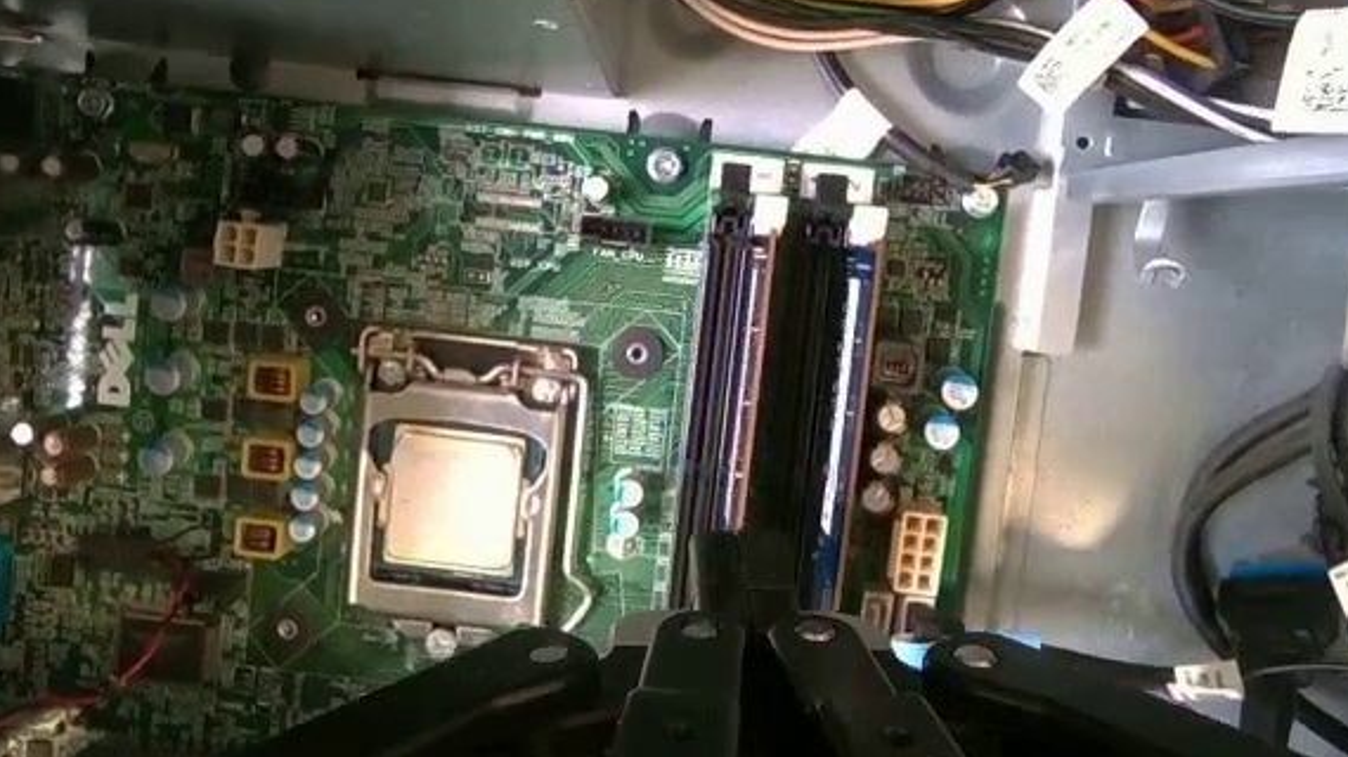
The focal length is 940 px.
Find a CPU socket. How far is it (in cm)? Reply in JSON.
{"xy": [476, 422], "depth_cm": 21.3}
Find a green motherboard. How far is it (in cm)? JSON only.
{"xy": [228, 263], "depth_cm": 20.4}
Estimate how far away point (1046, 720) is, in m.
0.10
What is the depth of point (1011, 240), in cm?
22.1
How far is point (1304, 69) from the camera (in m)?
0.12
